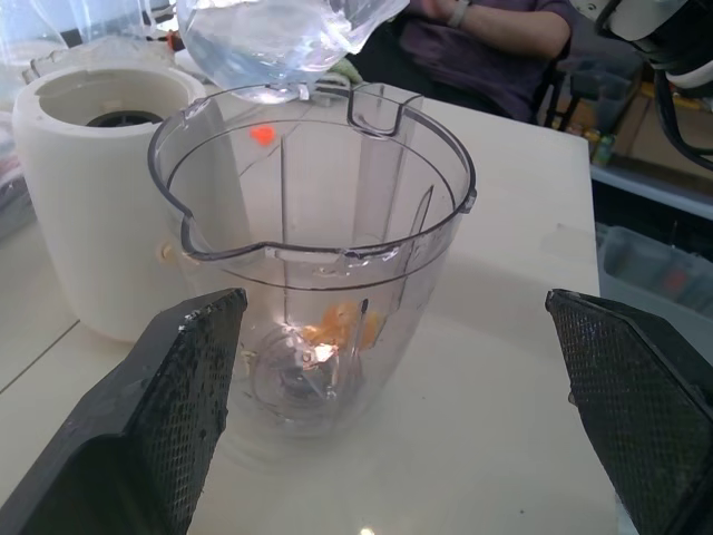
- Camera-to-point (x=350, y=468) range?
- 27.1 cm
- In the actual world, point (x=104, y=158) is how far from the person near (x=490, y=27)?
- 96.2 cm
- How far does the person near (x=490, y=27) lie from the point of view of this shot?
- 95.3 cm
- how far away is point (x=355, y=215) from point (x=220, y=333)
- 19.6 cm
- Can you tell how far point (x=143, y=342) is from the camera?
- 6.9 cm
- Compare point (x=355, y=215) with point (x=375, y=130): which one is closer to the camera?
- Point (x=375, y=130)
- Which one is deeper in the image, point (x=279, y=89) or point (x=220, y=333)?
- Point (x=279, y=89)
